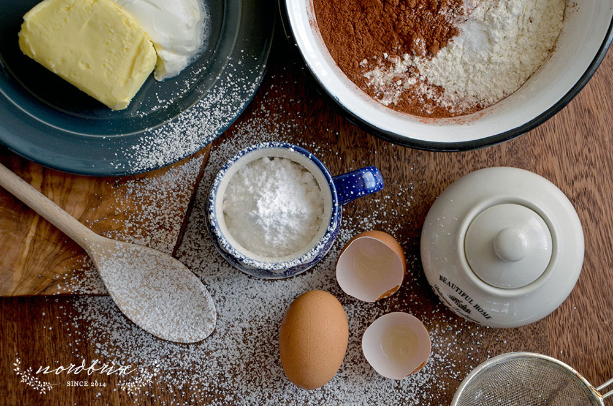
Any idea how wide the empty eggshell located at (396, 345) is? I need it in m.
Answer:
roughly 0.041m
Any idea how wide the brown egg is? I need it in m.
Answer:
roughly 0.039m
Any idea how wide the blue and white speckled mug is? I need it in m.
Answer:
roughly 0.104m
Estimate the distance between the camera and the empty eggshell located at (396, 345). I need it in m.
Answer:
roughly 0.430m
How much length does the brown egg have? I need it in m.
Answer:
roughly 0.057m
